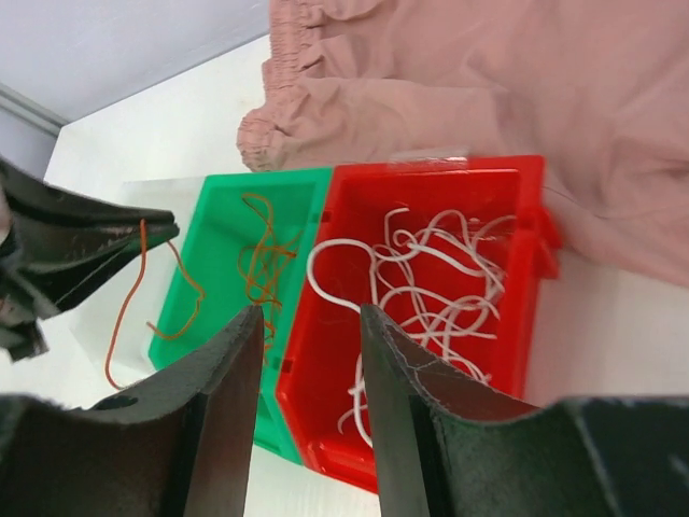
Input: Is distance camera to point (213, 392) smaller than 130 mm? True or false?
Output: true
Input: Could you tell me how far apart point (558, 94) and point (179, 290) really are? Use a full sentence.
Output: The Euclidean distance from point (558, 94) to point (179, 290) measures 280 mm.
Input: At what distance from the camera does point (566, 70) appear? Use a full sentence.
Output: The depth at point (566, 70) is 294 mm.
